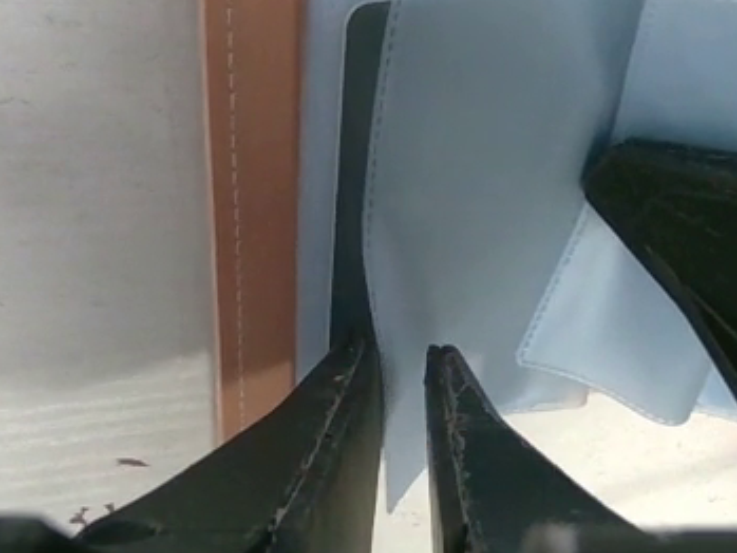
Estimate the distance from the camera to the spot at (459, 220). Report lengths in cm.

approx. 15.2 centimeters

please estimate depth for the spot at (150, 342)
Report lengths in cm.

approx. 15.2 centimeters

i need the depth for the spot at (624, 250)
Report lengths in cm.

approx. 15.9 centimeters

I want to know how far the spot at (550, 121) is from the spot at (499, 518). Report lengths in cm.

approx. 8.4 centimeters

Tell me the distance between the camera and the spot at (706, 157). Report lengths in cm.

approx. 13.4 centimeters

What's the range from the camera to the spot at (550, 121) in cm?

approx. 14.5 centimeters

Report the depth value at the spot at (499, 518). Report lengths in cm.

approx. 7.7 centimeters

